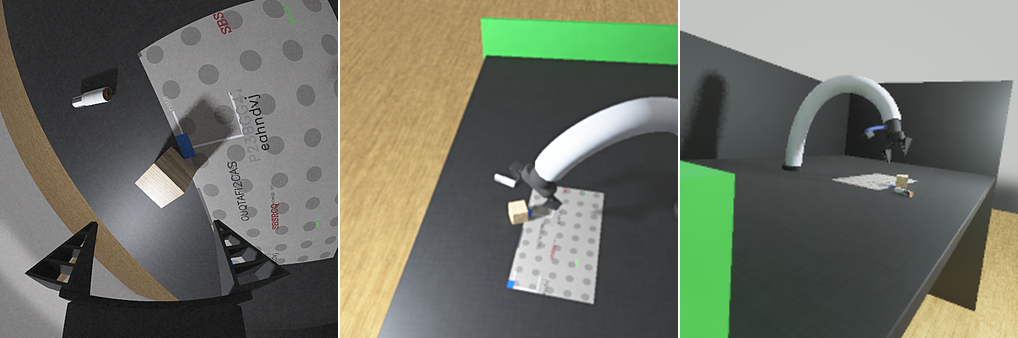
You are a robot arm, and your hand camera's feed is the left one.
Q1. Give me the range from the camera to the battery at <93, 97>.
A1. I'd say 18.3 cm.

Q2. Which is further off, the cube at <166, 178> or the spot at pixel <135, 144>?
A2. Farther: the spot at pixel <135, 144>

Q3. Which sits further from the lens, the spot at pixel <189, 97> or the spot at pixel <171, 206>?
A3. the spot at pixel <171, 206>

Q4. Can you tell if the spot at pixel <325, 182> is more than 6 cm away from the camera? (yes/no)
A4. Yes

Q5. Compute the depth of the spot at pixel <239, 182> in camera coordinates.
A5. Looks like 18.3 cm.

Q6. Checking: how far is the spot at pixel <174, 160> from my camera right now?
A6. Depth: 18.6 cm.

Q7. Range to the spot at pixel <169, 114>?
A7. The depth is 17.6 cm.

